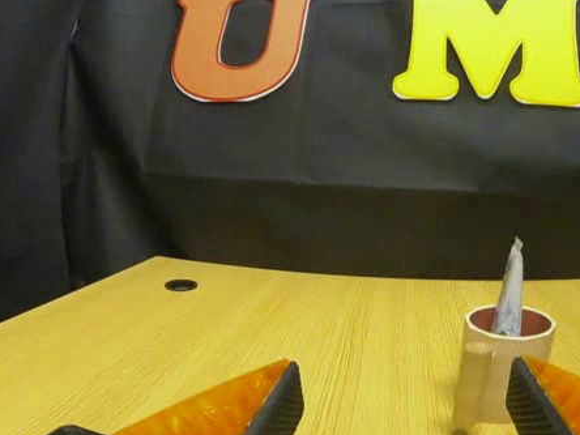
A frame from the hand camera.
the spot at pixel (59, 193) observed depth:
787 mm
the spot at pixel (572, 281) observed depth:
583 mm
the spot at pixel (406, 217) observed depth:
649 mm
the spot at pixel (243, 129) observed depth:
711 mm
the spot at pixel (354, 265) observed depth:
699 mm
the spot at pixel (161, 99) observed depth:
759 mm
